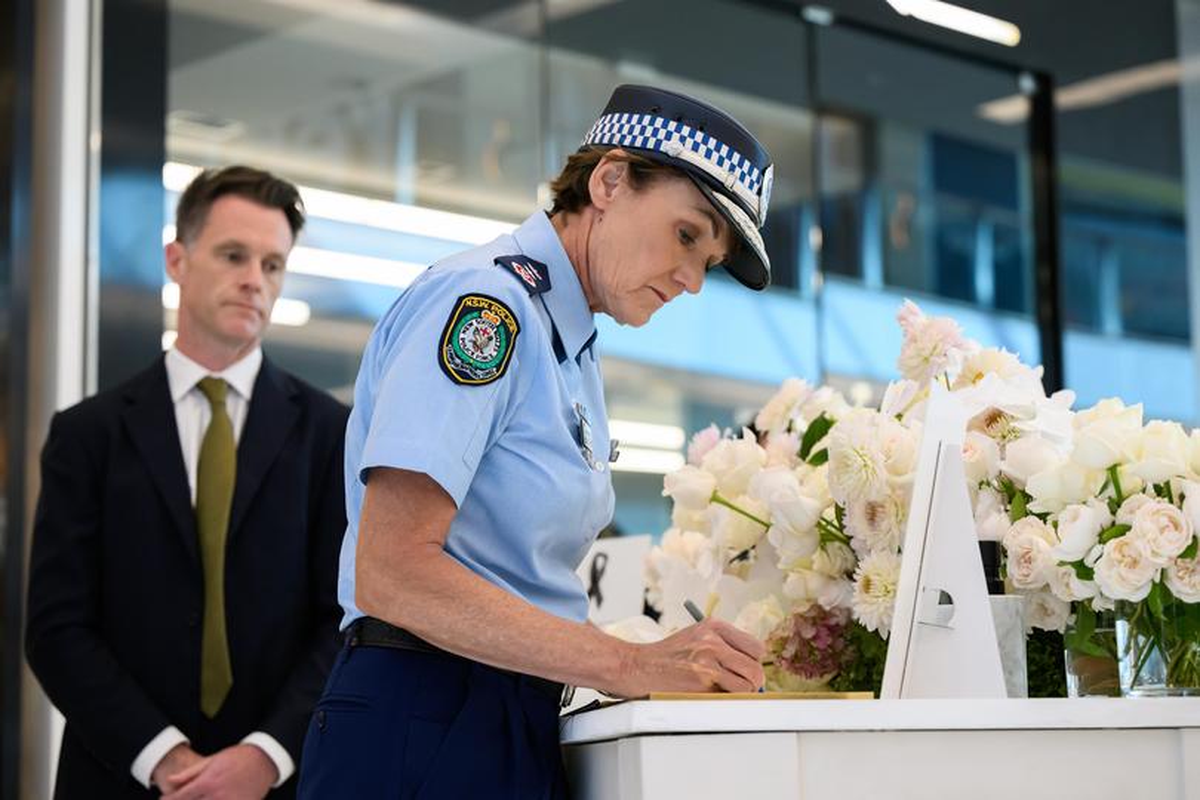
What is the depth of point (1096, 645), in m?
3.797
